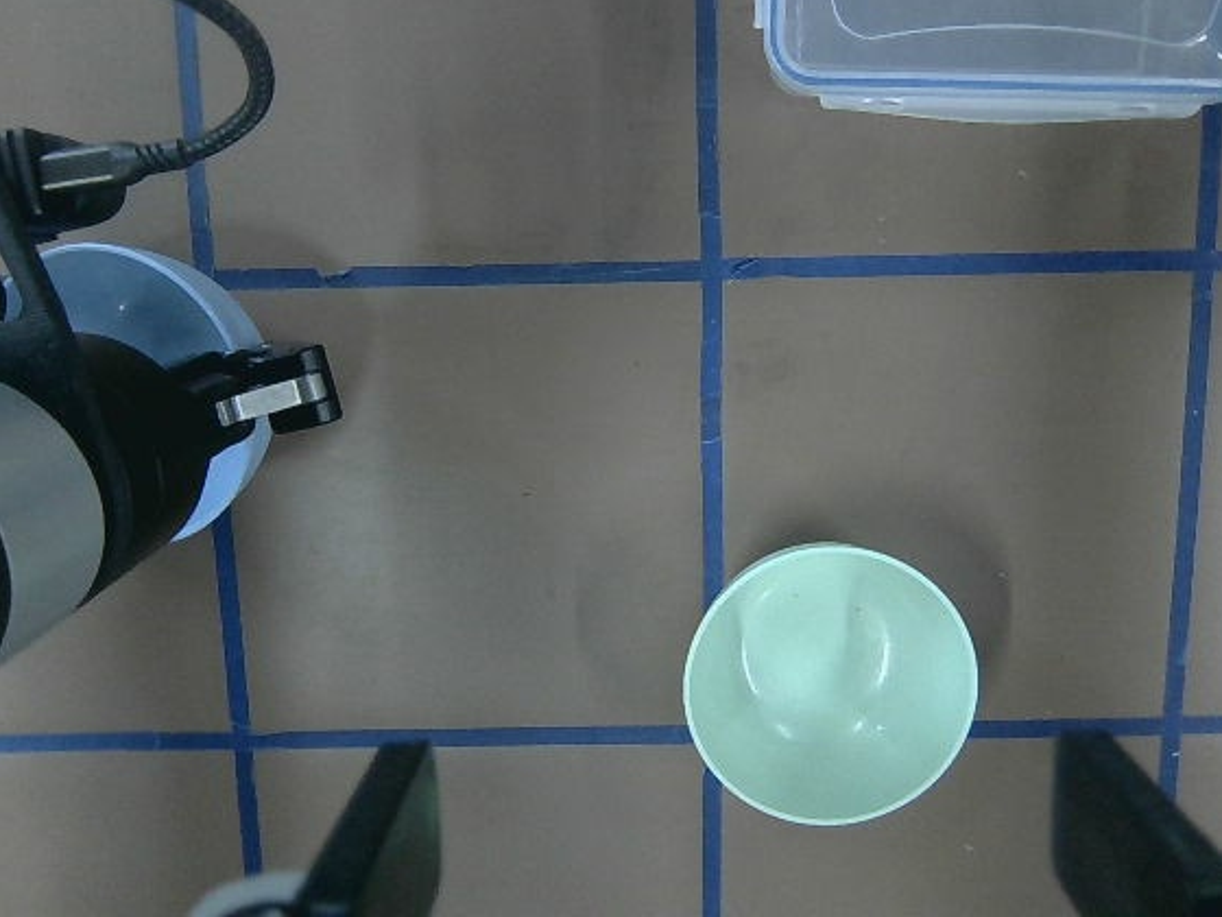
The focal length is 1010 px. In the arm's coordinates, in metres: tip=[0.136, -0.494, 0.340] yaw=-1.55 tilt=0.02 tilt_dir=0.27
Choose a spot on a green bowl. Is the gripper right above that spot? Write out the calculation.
Green bowl: pixel (830, 675)
Spot straight below the gripper: (693, 447)
Gap right in the image ≈ 0.067 m
Gap up in the image ≈ -0.119 m
Image right, in the arm's axes = (cos(yaw), sin(yaw)) = (cos(-1.55), sin(-1.55)) = (0.021, -1.000)
Image up, in the arm's axes = (-sin(yaw), cos(yaw)) = (1.000, 0.021)
Move = gap right × image right + gap up × image up = 0.067 × (0.021, -1.000) + (-0.119) × (1.000, 0.021) = (-0.118, -0.069) m
New position = tip + move = (0.136, -0.494) + (-0.118, -0.069) = (0.018, -0.563) m
Distance to move = √((-0.118)² + (-0.069)²) = 0.137 m
Lined up (within 0.02 m)? 0.137 ≥ 0.02, so no
